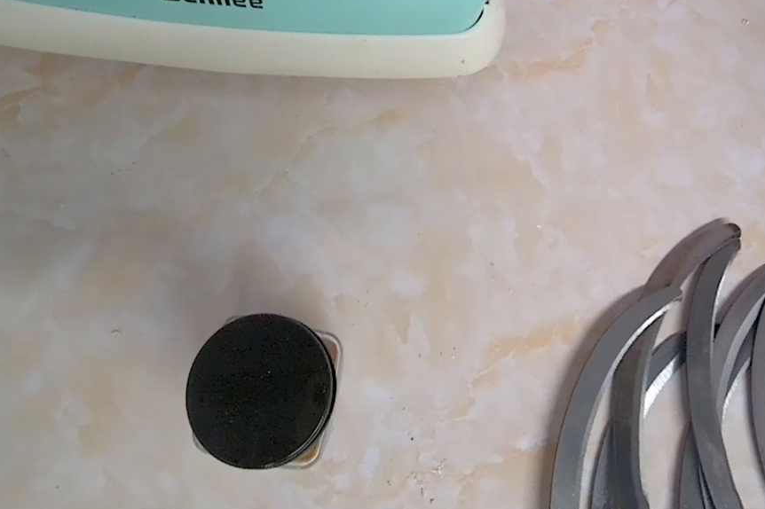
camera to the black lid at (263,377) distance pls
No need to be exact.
I'd say 0.18 metres.
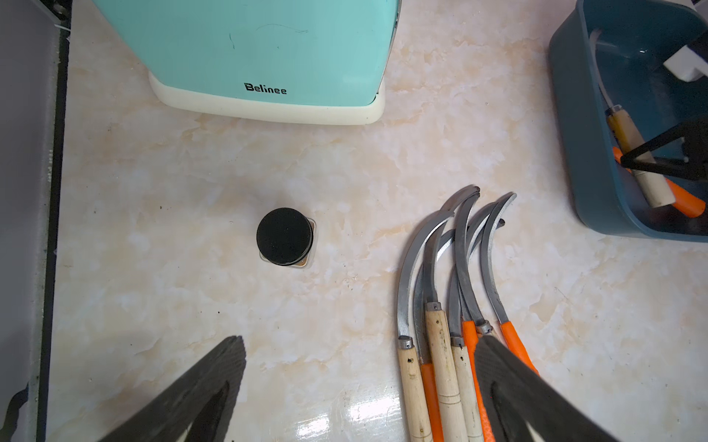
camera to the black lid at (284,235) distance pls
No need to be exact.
I'd say 0.19 metres.
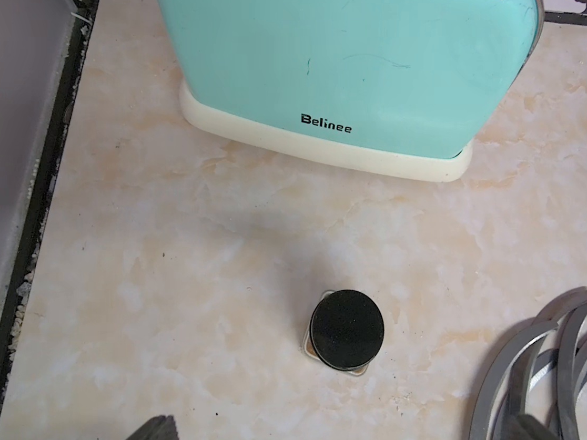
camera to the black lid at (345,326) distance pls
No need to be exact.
I'd say 0.20 metres.
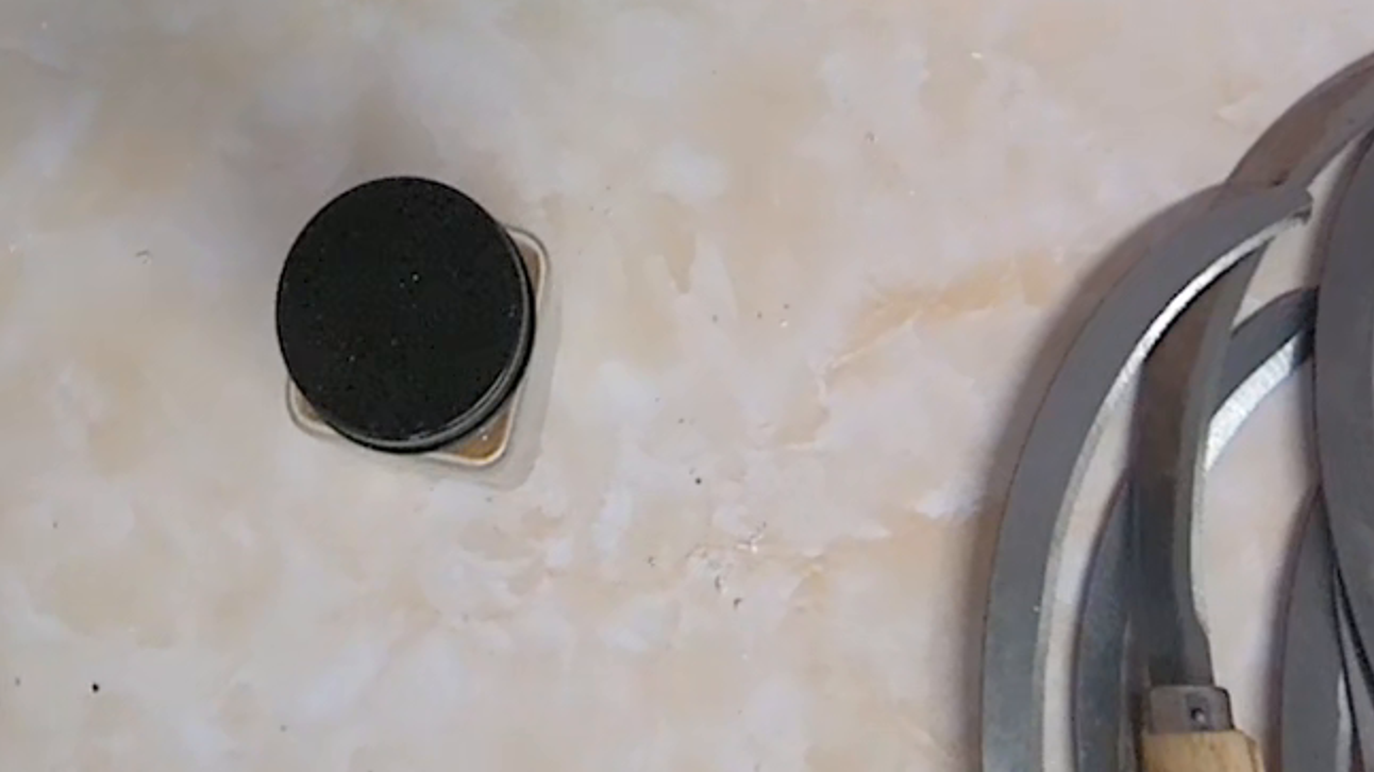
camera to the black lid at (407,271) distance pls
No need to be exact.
I'd say 0.23 metres.
